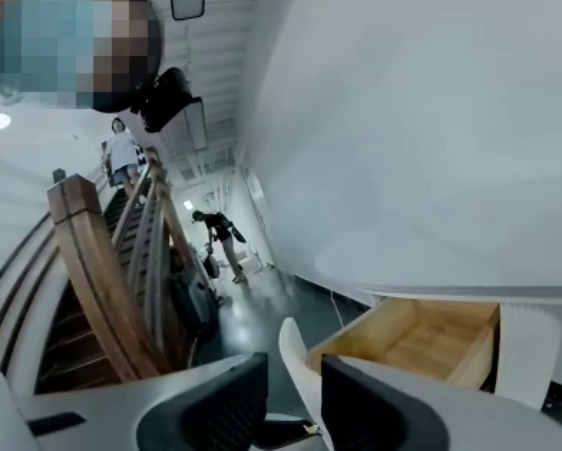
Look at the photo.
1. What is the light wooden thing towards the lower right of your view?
It's an open, empty wooden drawer.
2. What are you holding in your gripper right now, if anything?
Nothing
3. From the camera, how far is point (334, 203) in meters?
1.45
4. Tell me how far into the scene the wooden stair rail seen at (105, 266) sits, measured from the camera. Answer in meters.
0.70
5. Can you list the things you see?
I can see a staircase with wooden railings, a couple of people in the background, an open wooden drawer, a large white surface, a dark floor and my black gripper fingers.
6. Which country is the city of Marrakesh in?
Morocco
